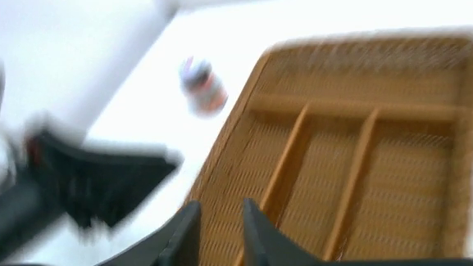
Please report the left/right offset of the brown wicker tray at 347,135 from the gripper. Right by 0.155 m.
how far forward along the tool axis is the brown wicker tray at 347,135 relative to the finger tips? Approximately 0.211 m.
